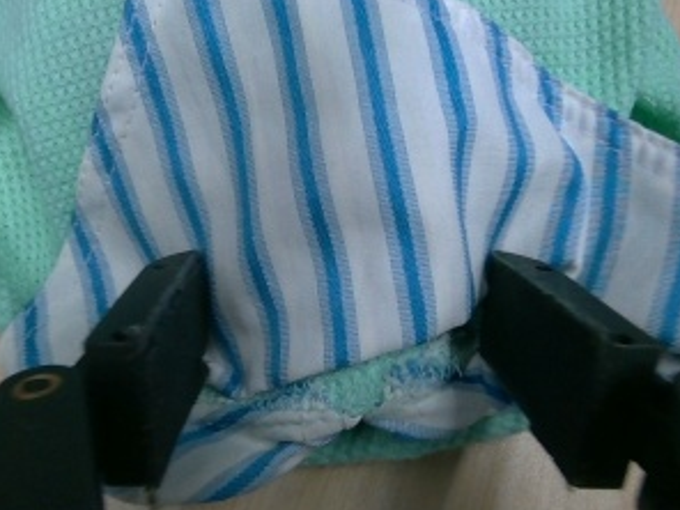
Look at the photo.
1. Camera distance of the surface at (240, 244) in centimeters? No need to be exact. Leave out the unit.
9
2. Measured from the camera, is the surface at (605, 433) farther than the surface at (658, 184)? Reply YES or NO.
NO
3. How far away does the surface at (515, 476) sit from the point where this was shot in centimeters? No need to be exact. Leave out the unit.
11
